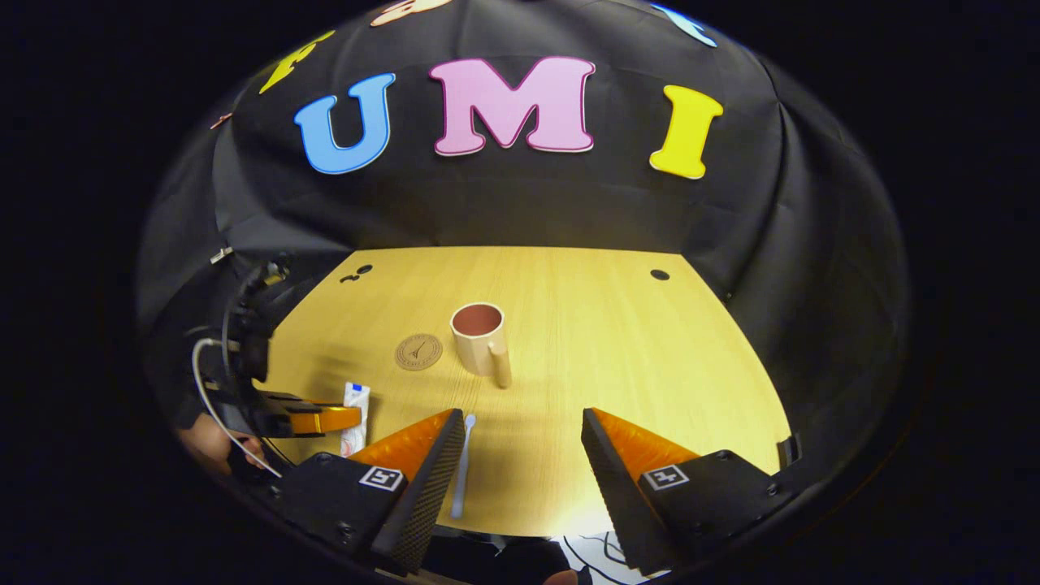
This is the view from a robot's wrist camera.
Measure the width of the cup from the image. I'd say 0.066 metres.
Could you figure out which of the toothbrush and the cup is farther away? The cup is farther.
Report the depth value at the coaster. Approximately 0.397 metres.
